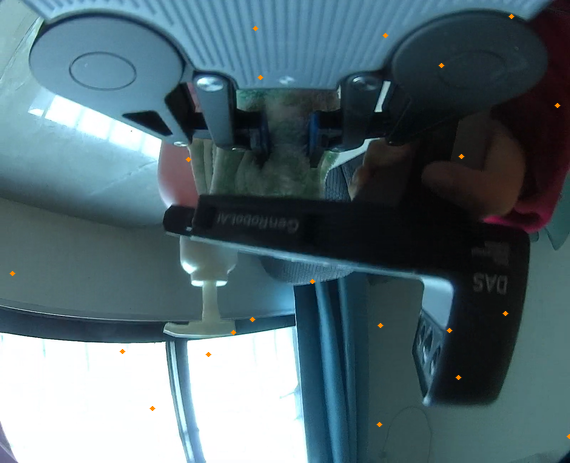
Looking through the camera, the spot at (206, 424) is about 35.3 in away.
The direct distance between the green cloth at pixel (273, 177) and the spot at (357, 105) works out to 2.2 in.
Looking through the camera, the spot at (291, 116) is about 4.4 in away.
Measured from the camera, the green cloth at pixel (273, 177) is 4.6 in away.
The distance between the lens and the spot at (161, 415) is 30.2 in.
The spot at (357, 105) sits 2.7 in from the camera.
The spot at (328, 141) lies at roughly 4.0 in from the camera.
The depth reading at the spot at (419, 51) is 1.8 in.
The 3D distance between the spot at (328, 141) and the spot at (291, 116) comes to 0.9 in.
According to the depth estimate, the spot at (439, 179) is 3.7 in from the camera.
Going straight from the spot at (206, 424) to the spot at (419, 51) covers 53.0 in.
